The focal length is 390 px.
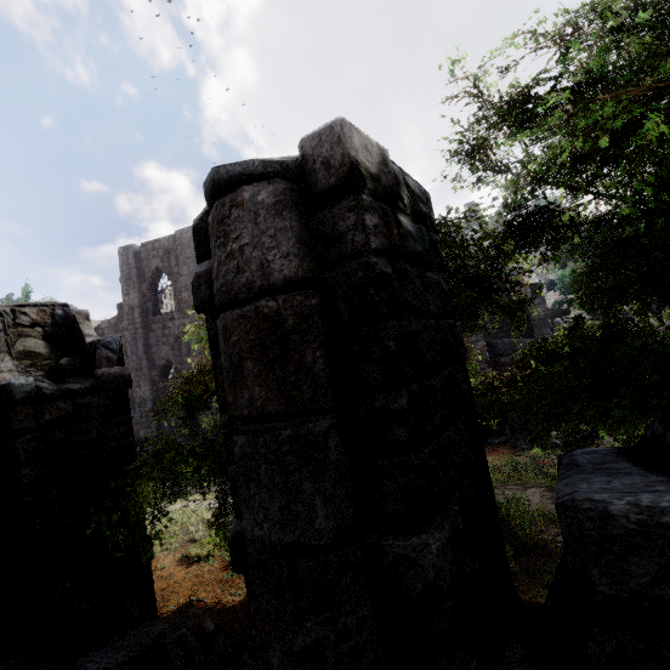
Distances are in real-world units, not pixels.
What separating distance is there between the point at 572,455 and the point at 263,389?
1769 millimetres

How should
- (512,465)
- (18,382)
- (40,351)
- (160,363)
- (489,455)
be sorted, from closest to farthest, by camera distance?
1. (18,382)
2. (40,351)
3. (512,465)
4. (489,455)
5. (160,363)

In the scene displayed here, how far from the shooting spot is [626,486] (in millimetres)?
1686

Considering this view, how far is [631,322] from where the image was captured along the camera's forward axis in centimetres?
611

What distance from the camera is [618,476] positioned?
180cm

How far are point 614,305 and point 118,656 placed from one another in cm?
839

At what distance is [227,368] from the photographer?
2097 millimetres

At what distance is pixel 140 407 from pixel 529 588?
23.7m

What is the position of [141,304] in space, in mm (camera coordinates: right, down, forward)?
(-12561, -2060, 25185)

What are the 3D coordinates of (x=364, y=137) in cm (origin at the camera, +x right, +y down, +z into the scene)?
(16, -106, 205)

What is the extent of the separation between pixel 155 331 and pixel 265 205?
25.5 meters

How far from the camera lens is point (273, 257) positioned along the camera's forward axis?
196 cm

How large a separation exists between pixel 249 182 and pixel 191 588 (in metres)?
10.1

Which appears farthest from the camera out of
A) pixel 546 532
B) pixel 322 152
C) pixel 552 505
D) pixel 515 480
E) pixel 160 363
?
pixel 160 363

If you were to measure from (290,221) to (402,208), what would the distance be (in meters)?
0.79

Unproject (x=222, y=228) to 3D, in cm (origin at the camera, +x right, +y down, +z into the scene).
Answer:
(-60, -57, 204)

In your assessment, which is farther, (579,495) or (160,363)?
(160,363)

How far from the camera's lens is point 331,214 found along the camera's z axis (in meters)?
2.01

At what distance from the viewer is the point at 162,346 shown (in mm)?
24745

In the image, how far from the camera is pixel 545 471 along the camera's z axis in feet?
40.5

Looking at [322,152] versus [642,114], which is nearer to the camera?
[322,152]

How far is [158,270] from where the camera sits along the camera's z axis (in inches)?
989

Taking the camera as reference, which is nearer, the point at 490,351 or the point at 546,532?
the point at 546,532
